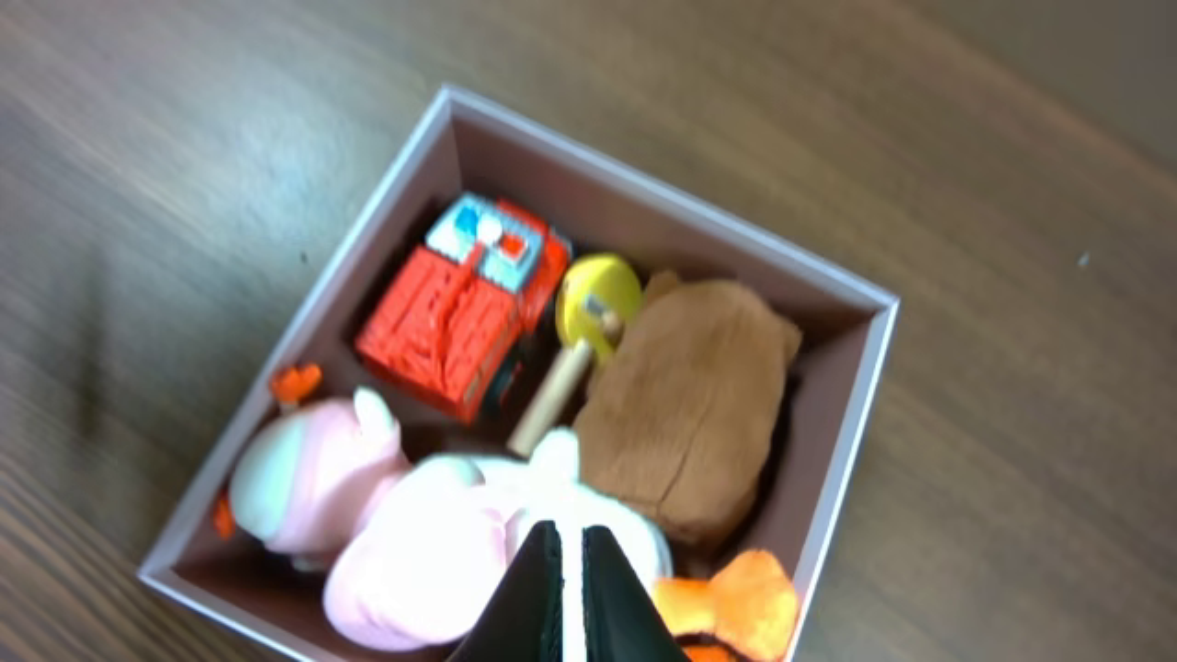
- If someone pokes the right side of the brown soft toy at <675, 420> from the camera's perspective, does it slide closer or farther with respect to the red toy at <475, 284>?
Options: farther | closer
- closer
- Suppose someone mistakenly exchanged the positions of the brown soft toy at <675, 420> and the red toy at <475, 284>. Would the brown soft toy at <675, 420> end up on the left or right of the red toy at <475, 284> from this camera's view?
Options: right | left
- left
